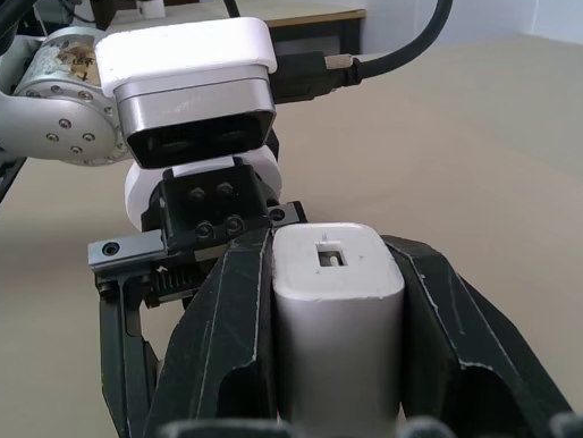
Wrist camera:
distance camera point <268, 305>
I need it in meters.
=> about 0.068 m
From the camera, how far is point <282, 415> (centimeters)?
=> about 7.9 cm
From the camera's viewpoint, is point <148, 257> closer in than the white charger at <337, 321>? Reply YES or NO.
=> NO
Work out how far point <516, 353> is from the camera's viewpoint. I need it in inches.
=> about 2.5 in
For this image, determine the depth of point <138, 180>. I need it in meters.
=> about 0.172 m
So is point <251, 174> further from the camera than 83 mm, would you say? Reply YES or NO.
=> YES
